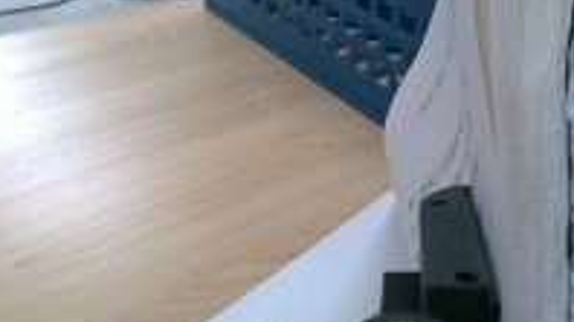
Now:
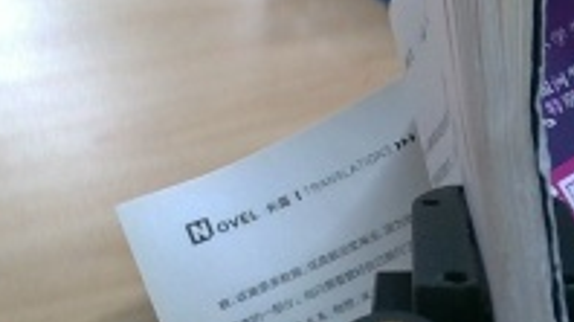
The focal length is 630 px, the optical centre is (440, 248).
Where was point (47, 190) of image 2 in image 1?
out of view
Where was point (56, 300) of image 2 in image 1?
out of view
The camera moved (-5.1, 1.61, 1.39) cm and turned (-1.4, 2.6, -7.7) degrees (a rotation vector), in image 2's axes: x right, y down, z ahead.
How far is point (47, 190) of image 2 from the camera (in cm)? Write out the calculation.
Same point in image 1: out of view, so can't triangulate
Depth: about 20.7 cm
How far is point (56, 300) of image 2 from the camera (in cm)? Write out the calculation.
Same point in image 1: out of view, so can't triangulate
Depth: about 17.9 cm
